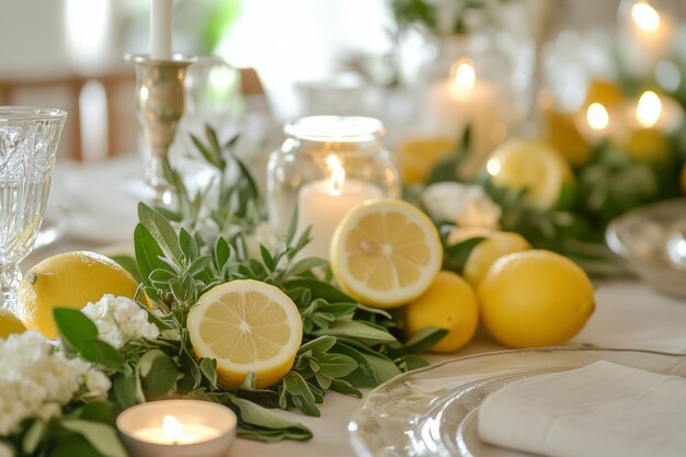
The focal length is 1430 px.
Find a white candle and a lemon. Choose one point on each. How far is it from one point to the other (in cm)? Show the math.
White candle: at (466, 112), depth ≈ 145.8 cm
Lemon: at (68, 287), depth ≈ 80.3 cm
Gap across the image ≈ 31.8 cm
Depth gap = 145.8 - 80.3 = 65.5 cm
Distance = sqrt(gap across the image^2 + depth gap^2) = sqrt(31.8^2 + 65.5^2) = 72.8 cm
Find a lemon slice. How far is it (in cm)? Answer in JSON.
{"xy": [247, 331], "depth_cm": 79.0}
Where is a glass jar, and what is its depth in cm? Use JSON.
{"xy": [328, 174], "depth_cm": 99.9}
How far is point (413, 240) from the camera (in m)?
0.893
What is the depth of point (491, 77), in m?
1.482
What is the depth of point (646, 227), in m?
1.161
